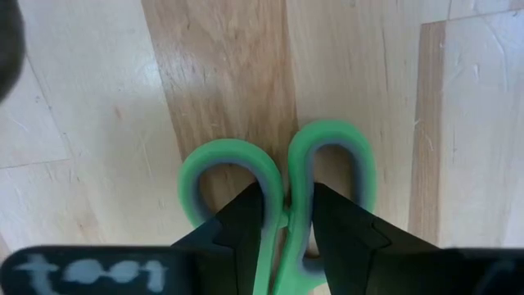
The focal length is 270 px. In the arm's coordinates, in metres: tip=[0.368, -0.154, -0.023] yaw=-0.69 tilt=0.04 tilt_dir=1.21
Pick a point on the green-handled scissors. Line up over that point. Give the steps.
Green-handled scissors: pixel (282, 197)
Spot straight below the gripper: (288, 196)
Error right in the image ~ -0.004 m
Error up in the image ~ 0.010 m
Image right, in the arm's axes = (cos(yaw), sin(yaw)) = (cos(-0.69), sin(-0.69)) = (0.771, -0.637)
Image up, in the arm's axes = (-sin(yaw), cos(yaw)) = (0.637, 0.771)
Move = error right * image right + error up * image up = -0.004 * (0.771, -0.637) + 0.010 * (0.637, 0.771) = (0.003, 0.010) m
Target = tip + move = (0.368, -0.154) + (0.003, 0.010) = (0.371, -0.144) m
Length of the move = sqrt(0.003**2 + 0.010**2) = 0.010 m
Lined up already (within 0.02 m)? 0.010 < 0.02, so yes
